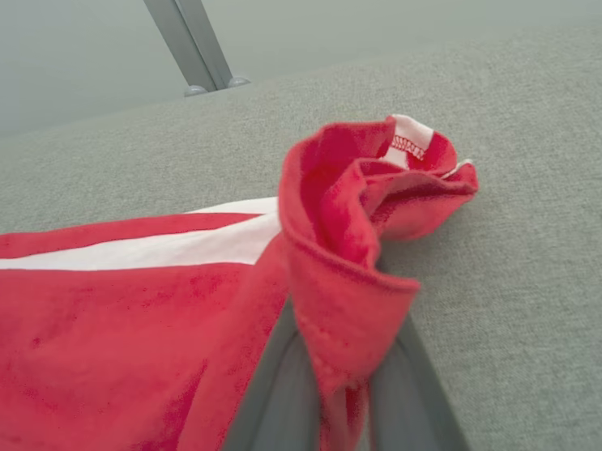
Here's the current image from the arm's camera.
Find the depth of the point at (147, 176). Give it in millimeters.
270 mm
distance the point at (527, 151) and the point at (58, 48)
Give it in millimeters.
674 mm
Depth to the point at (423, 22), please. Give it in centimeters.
56.2 cm
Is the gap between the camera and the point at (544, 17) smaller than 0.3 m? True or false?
False
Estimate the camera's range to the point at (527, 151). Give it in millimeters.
203 mm
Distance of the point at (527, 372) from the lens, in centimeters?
13.6 cm
